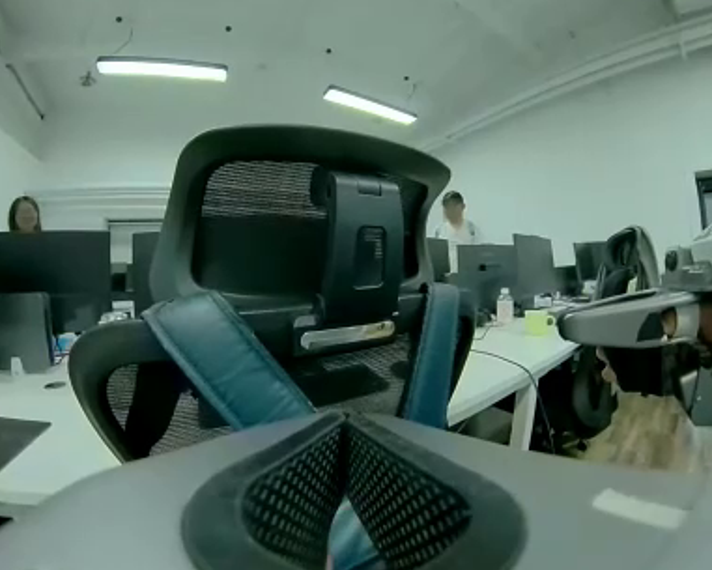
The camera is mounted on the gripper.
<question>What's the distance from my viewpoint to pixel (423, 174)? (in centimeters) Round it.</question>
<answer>27</answer>
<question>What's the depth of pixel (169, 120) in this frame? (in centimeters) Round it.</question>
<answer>279</answer>
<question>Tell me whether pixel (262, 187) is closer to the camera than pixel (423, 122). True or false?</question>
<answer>true</answer>
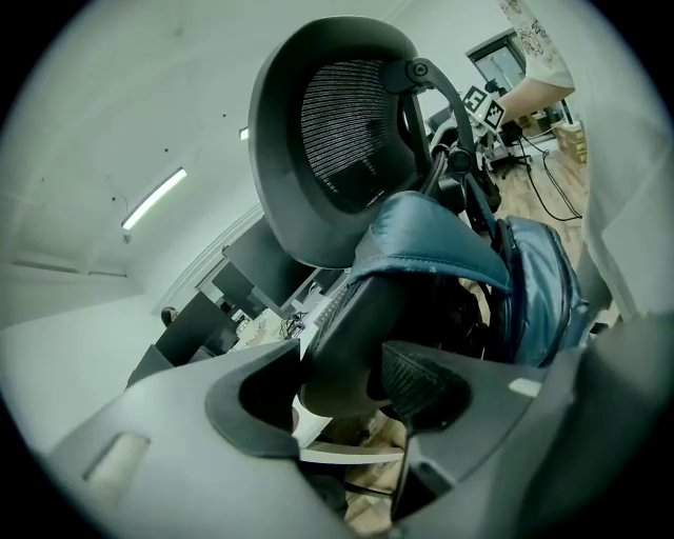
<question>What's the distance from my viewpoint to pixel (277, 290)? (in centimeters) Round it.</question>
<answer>56</answer>
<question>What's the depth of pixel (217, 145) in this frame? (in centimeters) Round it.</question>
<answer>192</answer>
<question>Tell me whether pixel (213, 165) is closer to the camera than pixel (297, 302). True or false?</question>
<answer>false</answer>
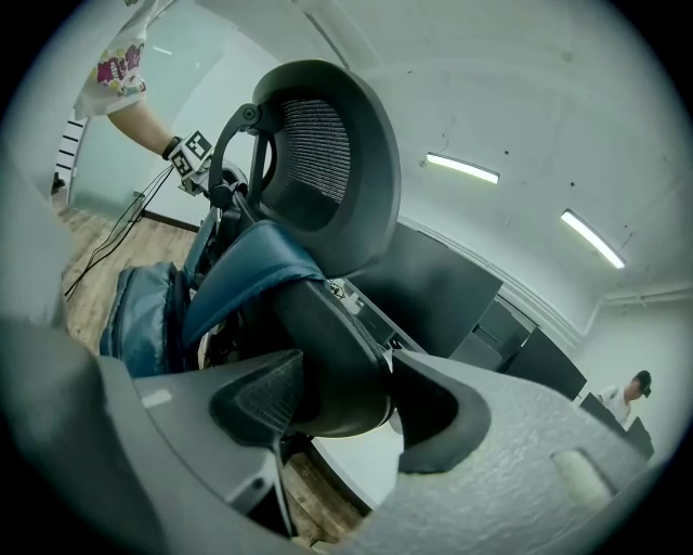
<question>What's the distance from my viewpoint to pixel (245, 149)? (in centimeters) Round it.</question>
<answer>152</answer>
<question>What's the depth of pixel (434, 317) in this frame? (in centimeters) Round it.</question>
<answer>43</answer>
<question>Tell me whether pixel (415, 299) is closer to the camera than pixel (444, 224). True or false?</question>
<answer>true</answer>
